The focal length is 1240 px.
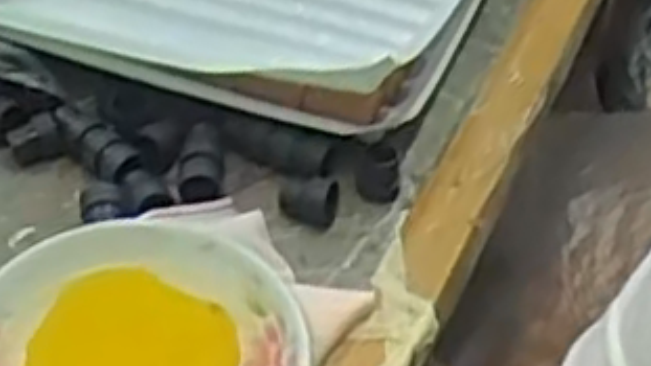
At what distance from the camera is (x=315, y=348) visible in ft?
1.596

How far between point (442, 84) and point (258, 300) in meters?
0.187

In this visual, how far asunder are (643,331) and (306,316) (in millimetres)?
212

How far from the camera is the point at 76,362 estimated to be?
1.547 ft

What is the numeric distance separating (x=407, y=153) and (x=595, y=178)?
24.6cm

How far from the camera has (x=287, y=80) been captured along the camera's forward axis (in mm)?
566

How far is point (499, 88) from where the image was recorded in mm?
618

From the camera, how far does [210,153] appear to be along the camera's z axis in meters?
0.574

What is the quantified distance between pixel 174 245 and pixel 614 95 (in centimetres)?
57.1

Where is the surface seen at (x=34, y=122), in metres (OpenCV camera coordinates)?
(-0.139, -0.029, 0.583)

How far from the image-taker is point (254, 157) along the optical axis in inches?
23.40

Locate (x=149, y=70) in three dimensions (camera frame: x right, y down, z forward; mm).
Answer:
(-83, -54, 584)

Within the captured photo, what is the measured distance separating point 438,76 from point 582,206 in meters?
0.186

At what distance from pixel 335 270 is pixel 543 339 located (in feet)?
0.845

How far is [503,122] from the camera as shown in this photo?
601 millimetres

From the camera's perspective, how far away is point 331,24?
0.622 m

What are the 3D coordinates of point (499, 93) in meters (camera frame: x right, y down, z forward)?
(0.084, -0.044, 0.617)

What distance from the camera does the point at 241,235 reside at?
1.779 ft
